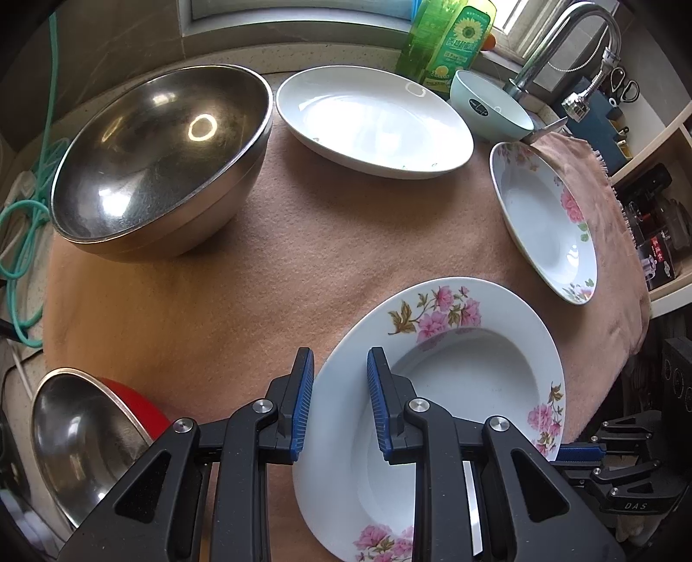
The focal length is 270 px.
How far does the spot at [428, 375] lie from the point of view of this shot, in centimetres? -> 14.6 cm
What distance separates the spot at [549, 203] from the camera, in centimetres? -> 22.8 cm
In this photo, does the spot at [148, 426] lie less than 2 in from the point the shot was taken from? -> no
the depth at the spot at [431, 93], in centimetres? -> 22.1 cm
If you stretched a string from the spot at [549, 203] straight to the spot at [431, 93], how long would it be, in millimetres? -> 183 mm
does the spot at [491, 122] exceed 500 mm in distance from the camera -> no
